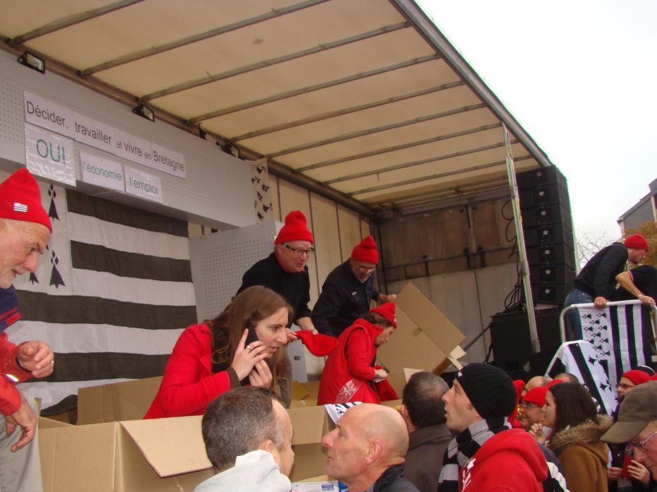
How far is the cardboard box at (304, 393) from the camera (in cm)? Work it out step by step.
Opposite edges: (291, 393), (317, 393)
Real size ≈ 22.3 cm
Size in pixels = 317 − 291 = 26 px
Focal length ≈ 730 px
Distance from the camera = focal length × real size / size in pixels = 730 × 22.3 / 26 = 626.1 cm
